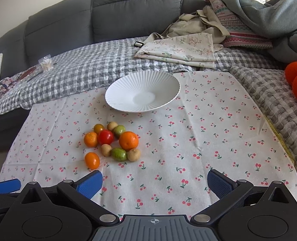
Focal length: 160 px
> distance from camera to the empty white ribbed plate at [143, 91]?
A. 50.7 cm
B. 98.8 cm
A. 50.7 cm
> Depth to point [230, 23], please.
A. 27.2 cm
B. 58.4 cm
B. 58.4 cm
> Need to know if point [137, 83] is further from the camera than point [150, 4].
A. No
B. Yes
A. No
> Depth-wise, point [50, 68] or point [177, 163]: which comes first?
A. point [177, 163]
B. point [50, 68]
A. point [177, 163]
> Please estimate how far the empty white ribbed plate at [143, 91] lies from point [150, 4].
A. 129.1 cm
B. 38.6 cm
C. 70.6 cm
D. 235.9 cm
C. 70.6 cm
> Find the distance between point [266, 157] and the camera.
A. 26.6 cm
B. 7.5 cm
C. 14.1 cm
A. 26.6 cm
> What's the range from the camera to point [66, 77]?
A. 57.8 cm
B. 16.4 cm
C. 8.8 cm
D. 30.8 cm
A. 57.8 cm
